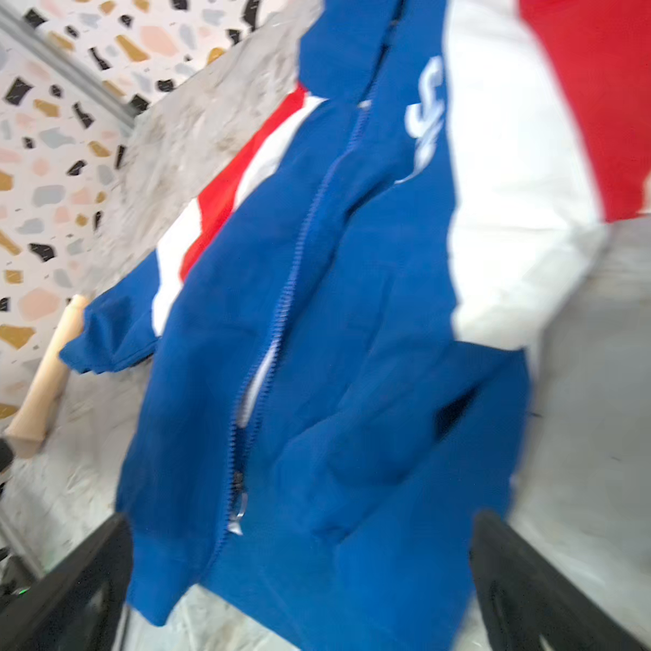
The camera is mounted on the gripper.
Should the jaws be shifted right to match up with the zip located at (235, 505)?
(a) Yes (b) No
(b)
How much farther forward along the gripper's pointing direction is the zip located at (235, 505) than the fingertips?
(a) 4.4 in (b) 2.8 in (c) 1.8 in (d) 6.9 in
(a)
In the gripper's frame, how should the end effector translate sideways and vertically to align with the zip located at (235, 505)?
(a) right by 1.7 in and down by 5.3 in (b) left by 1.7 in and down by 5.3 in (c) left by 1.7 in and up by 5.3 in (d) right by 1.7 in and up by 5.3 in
(b)
